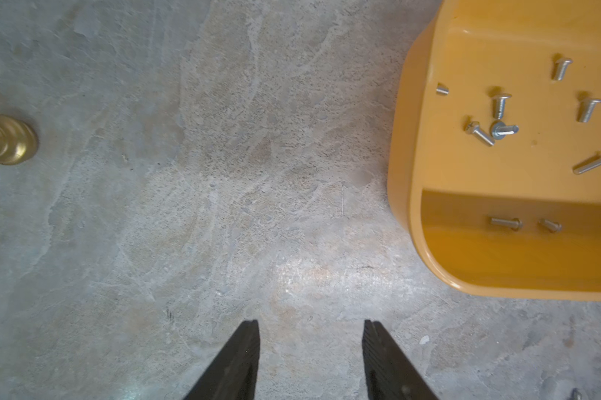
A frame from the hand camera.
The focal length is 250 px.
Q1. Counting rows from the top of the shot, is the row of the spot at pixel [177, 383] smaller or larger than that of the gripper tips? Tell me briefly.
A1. The row number is larger for the spot at pixel [177, 383].

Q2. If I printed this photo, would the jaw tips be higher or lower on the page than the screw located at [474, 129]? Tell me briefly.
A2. The jaw tips are lower in the photo.

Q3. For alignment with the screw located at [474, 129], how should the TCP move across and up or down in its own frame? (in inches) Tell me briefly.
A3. Shift 4.6 inches to the right and 1.7 inches up.

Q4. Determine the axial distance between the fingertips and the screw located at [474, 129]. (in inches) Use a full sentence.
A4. Ignoring sideways offset, the screw located at [474, 129] is ahead of the fingertips along the tool axis by 4.6 inches.

